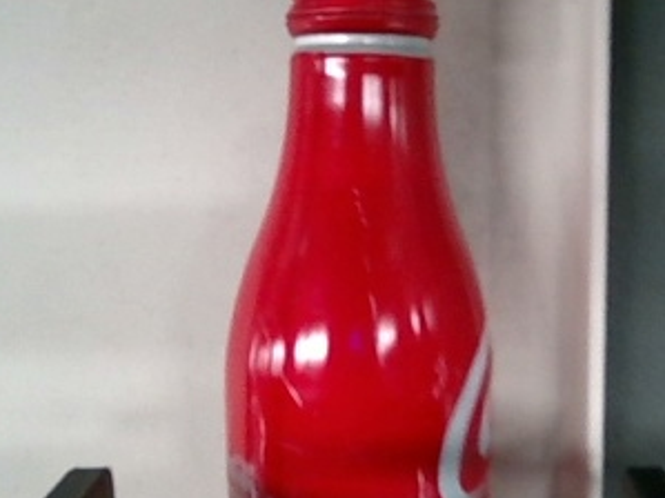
Report the depth value at the coke bottle at column 359, row 387.
(a) 15.3 cm
(b) 10.0 cm
(c) 35.7 cm
(d) 23.4 cm
a
How far off is the point at column 405, row 330 from whoever took this picture?
(a) 24.1 cm
(b) 15.5 cm
b
Out of the point at column 630, row 425 and the point at column 336, row 5, which one is the farther away?
(a) the point at column 336, row 5
(b) the point at column 630, row 425
b
The point at column 38, row 290 or the point at column 421, row 136, which one's closer?
(a) the point at column 421, row 136
(b) the point at column 38, row 290
a
the camera and the point at column 479, row 270 less than 40 cm apart?
(a) Yes
(b) No
a
What is the distance between the camera and the point at column 5, row 307?
(a) 33.2 cm
(b) 22.2 cm
(c) 49.7 cm
b
Work out how far the point at column 5, row 307 is from the coke bottle at column 359, row 387.
(a) 11.0 cm
(b) 15.7 cm
a
